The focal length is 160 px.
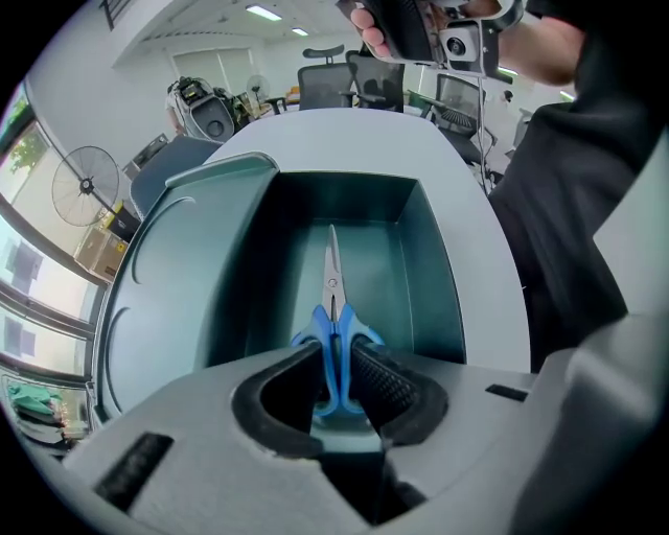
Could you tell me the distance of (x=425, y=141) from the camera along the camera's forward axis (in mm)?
263

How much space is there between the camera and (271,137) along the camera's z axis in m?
0.306

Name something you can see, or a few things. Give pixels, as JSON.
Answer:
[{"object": "box", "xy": [423, 282]}]

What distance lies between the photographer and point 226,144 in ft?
1.097

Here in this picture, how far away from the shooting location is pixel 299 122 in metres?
0.336

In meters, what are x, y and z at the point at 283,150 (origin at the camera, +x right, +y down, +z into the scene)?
(-0.100, -0.229, 0.264)

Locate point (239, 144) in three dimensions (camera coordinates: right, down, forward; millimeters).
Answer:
(-247, -319, 314)

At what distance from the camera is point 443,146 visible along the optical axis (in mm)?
259

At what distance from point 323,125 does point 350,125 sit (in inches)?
2.62

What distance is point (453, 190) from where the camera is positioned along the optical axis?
0.197 metres

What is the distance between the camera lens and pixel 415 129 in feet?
0.971

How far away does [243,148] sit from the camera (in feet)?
0.974
